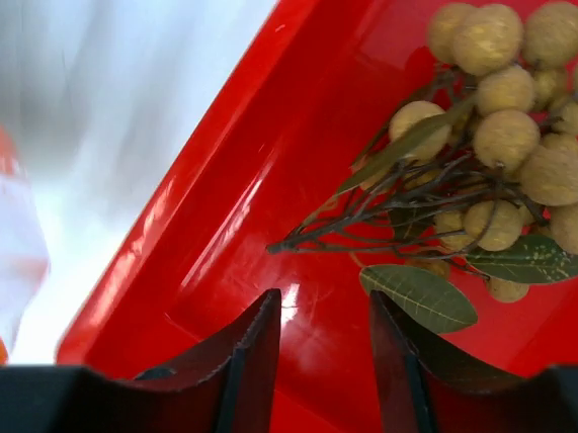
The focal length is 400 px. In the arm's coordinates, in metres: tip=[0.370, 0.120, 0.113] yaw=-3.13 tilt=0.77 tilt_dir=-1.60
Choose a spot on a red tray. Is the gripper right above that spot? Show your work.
Red tray: at (325, 71)
Spot straight below the gripper: (320, 262)
Error right in the image ~ 0.004 m
Error up in the image ~ 0.112 m
Image right, in the arm's axes = (cos(yaw), sin(yaw)) = (cos(-3.13), sin(-3.13)) = (-1.000, -0.012)
Image up, in the arm's axes = (-sin(yaw), cos(yaw)) = (0.012, -1.000)
Move = error right * image right + error up * image up = 0.004 * (-1.000, -0.012) + 0.112 * (0.012, -1.000) = (-0.003, -0.112) m
New position = tip + move = (0.370, 0.120) + (-0.003, -0.112) = (0.367, 0.008) m
Distance to move = sqrt((-0.003)**2 + (-0.112)**2) = 0.112 m
Lined up (within 0.02 m)? 0.112 >= 0.02, so no
